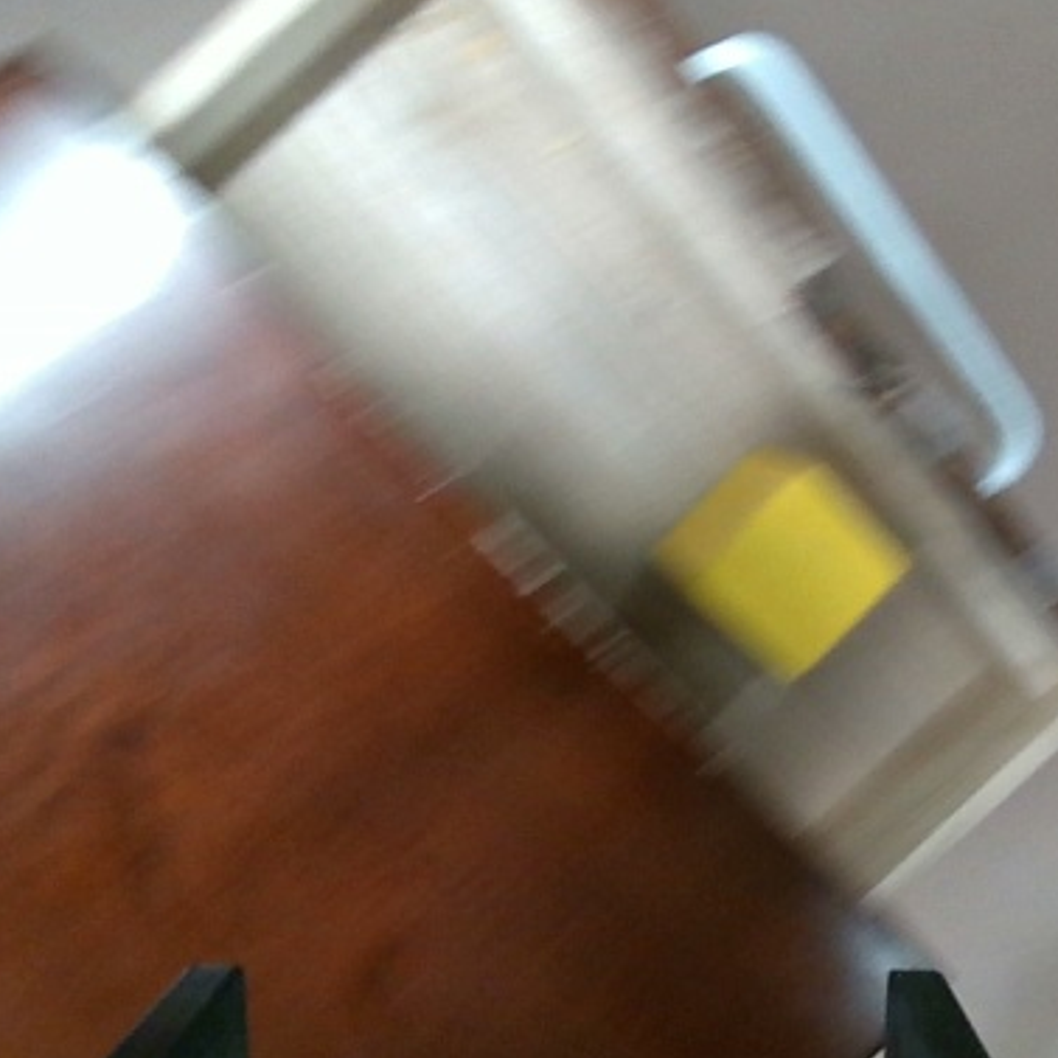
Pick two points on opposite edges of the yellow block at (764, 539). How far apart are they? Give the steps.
Physical size ≈ 6.5 cm
Opposite edges: (714, 489), (853, 628)
Apparent size = √((853 - 714)² + (628 - 489)²) = 197 px
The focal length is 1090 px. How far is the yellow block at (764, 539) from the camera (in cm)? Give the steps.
Depth = focal length × physical size / apparent size = 1090 × 6.5 / 197 = 36.0 cm
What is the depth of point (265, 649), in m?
0.26
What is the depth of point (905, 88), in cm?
46.4
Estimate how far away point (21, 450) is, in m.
0.24
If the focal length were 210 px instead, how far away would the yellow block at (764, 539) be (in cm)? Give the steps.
Depth = focal length × physical size / apparent size = 210 × 6.5 / 197 = 6.9 cm
